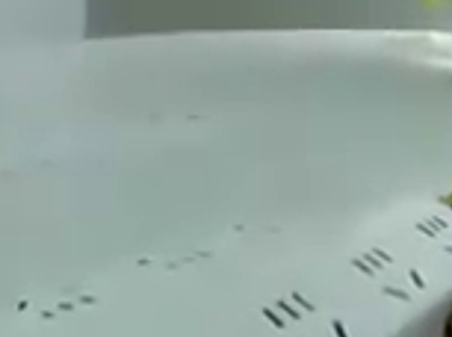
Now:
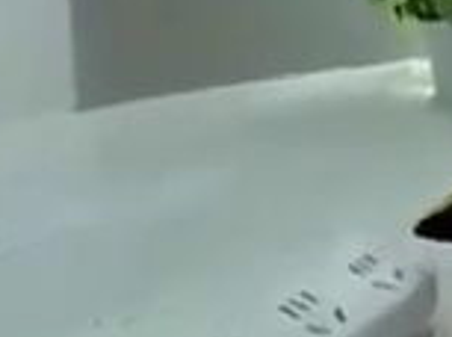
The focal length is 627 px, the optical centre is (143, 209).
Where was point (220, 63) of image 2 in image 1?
[234, 10]
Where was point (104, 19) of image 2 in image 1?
out of view
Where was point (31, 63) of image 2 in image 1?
out of view
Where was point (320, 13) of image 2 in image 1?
out of view
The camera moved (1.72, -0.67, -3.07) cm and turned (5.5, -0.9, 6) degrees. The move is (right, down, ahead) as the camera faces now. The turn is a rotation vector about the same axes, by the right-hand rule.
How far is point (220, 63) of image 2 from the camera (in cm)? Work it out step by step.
Same point in image 1: (234, 10)
Lens distortion: too large to triangulate
Estimated depth: about 306.8 cm
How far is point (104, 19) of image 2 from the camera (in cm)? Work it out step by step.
Same point in image 1: out of view, so can't triangulate
Estimated depth: about 366.3 cm
